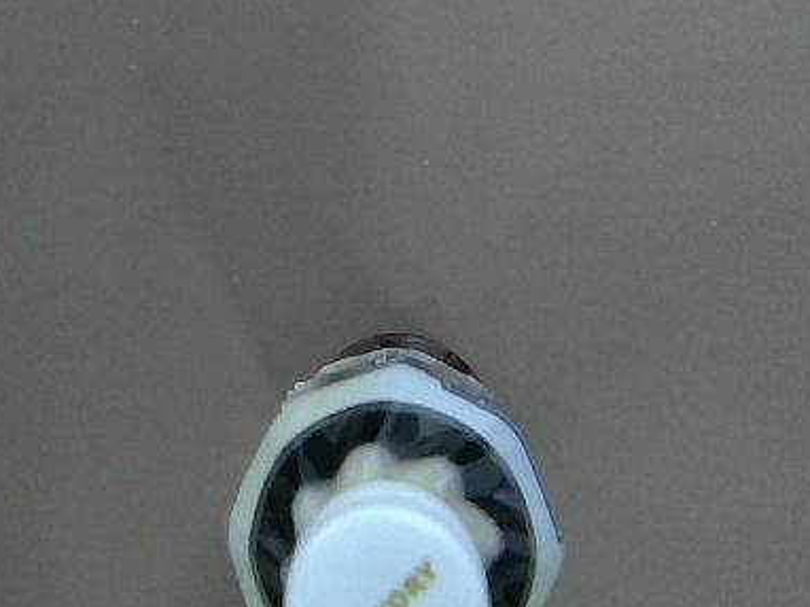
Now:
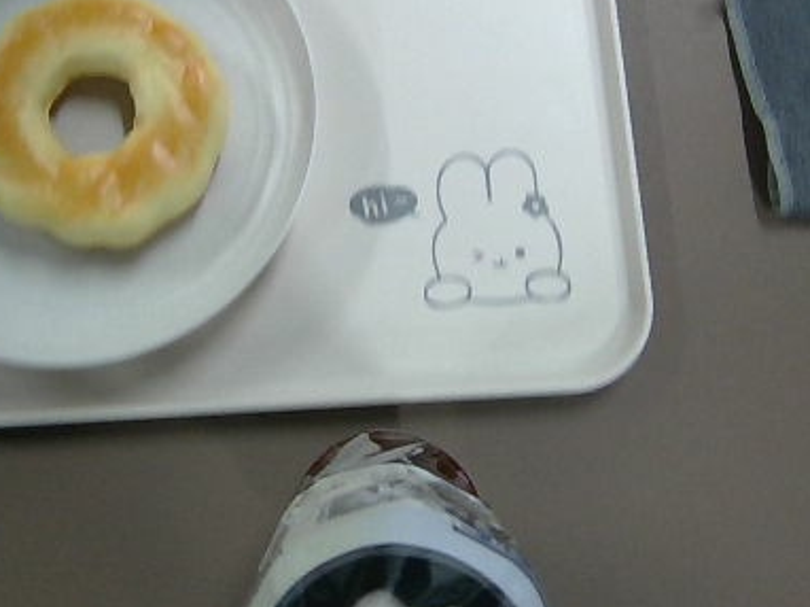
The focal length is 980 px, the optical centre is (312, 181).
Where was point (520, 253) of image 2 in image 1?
out of view
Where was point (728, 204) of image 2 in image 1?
out of view
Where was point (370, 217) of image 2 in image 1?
out of view
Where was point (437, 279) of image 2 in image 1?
out of view
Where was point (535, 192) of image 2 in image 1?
out of view
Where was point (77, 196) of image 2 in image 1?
out of view
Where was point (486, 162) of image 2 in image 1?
out of view
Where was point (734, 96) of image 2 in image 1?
out of view
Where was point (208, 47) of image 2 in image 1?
out of view
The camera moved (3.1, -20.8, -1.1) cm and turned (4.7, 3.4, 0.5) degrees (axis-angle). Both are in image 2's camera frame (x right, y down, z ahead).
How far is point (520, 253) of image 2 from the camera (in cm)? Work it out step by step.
Same point in image 1: out of view, so can't triangulate
Depth by eye ≈ 40.5 cm
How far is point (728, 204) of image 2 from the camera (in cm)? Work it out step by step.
Same point in image 1: out of view, so can't triangulate
Depth by eye ≈ 40.8 cm
